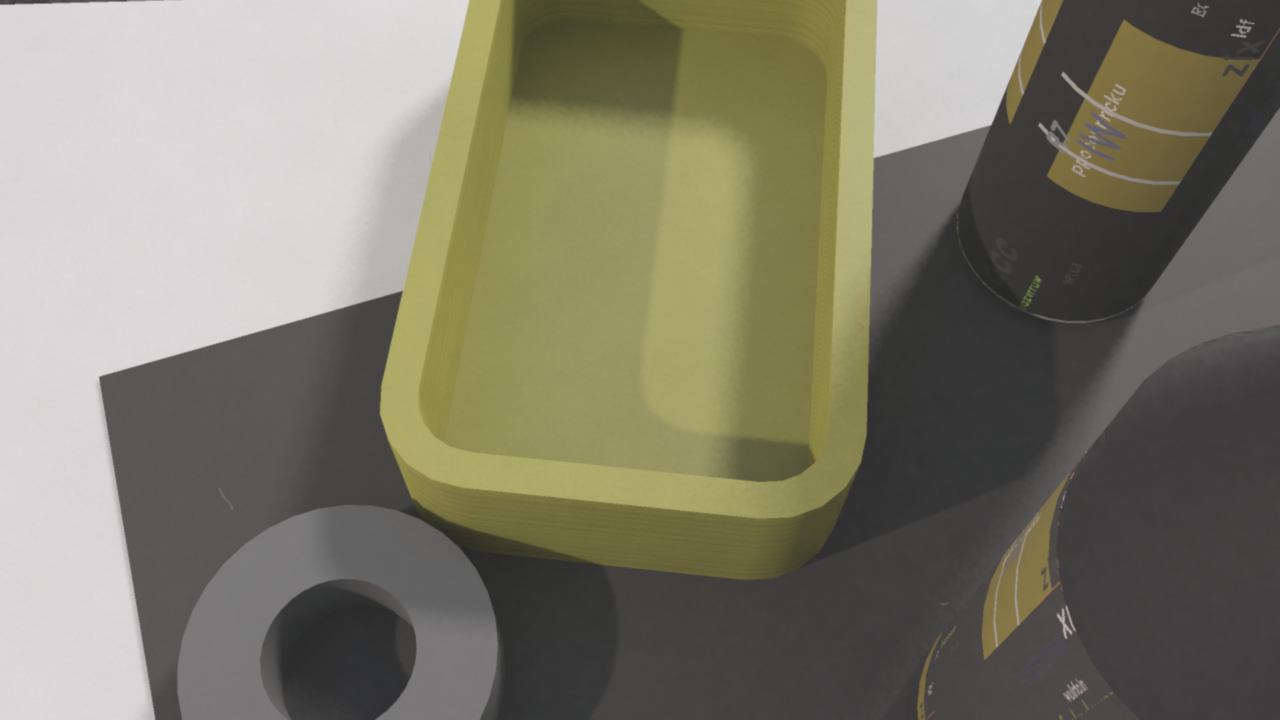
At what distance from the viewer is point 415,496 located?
28.1cm

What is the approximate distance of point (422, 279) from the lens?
0.280 metres

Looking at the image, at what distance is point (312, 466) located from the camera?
301mm

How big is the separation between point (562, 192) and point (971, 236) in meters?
0.106

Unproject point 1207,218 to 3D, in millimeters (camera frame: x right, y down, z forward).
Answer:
(151, -38, 337)

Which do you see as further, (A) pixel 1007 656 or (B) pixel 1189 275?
(B) pixel 1189 275

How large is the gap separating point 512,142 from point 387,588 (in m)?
0.132

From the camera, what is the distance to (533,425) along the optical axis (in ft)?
0.994

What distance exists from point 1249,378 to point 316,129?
0.266 metres

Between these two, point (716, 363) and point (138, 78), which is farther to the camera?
point (138, 78)

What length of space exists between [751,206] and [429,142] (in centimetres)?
9.0

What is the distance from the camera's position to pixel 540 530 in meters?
0.274

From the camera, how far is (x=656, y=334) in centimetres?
31.5

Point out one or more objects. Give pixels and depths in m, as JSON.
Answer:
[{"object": "tray", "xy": [643, 284], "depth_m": 0.322}]

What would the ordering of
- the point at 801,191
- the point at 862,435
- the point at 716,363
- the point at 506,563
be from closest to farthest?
the point at 862,435 → the point at 506,563 → the point at 716,363 → the point at 801,191

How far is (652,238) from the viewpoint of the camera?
0.328m

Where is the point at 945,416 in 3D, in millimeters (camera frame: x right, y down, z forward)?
(74, 14, 309)

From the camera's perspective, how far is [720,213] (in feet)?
1.090
